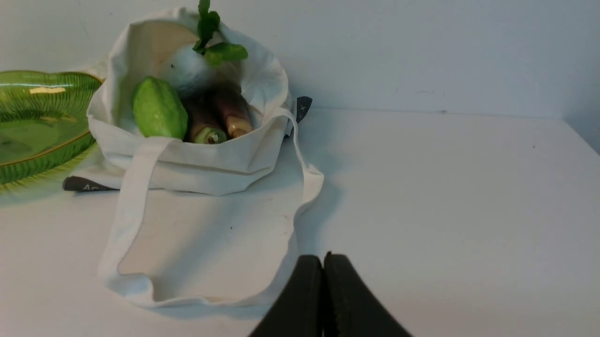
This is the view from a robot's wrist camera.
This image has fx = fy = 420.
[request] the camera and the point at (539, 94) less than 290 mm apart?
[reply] No
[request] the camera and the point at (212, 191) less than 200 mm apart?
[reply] No
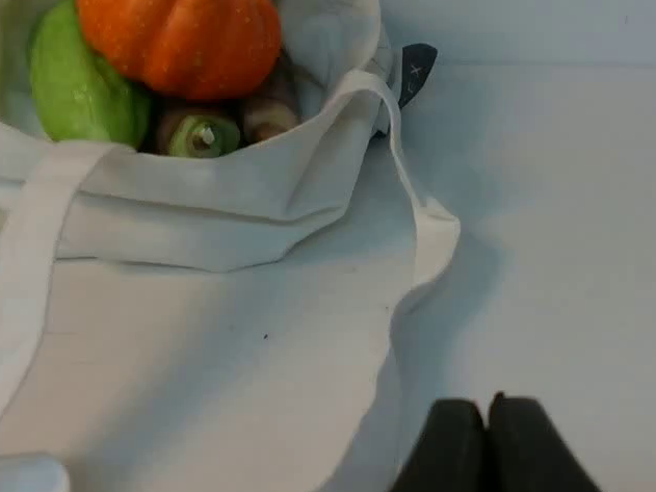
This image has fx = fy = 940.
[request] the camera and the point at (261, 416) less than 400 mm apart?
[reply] Yes
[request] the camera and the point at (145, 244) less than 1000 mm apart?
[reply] Yes
